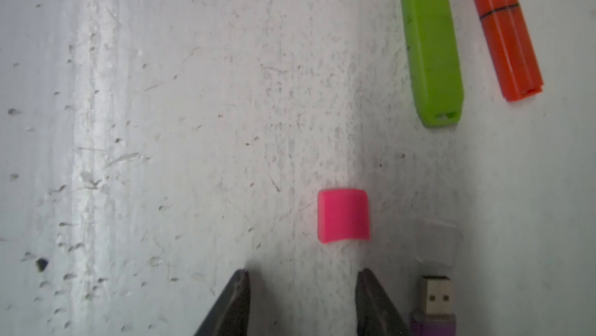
Which image half, right or left, should the arm drop a lid in so it shares a side with the purple drive?
right
If x were measured leftward from the right edge, which of the purple drive and the image centre would have the higher x, the centre or the object?
the centre
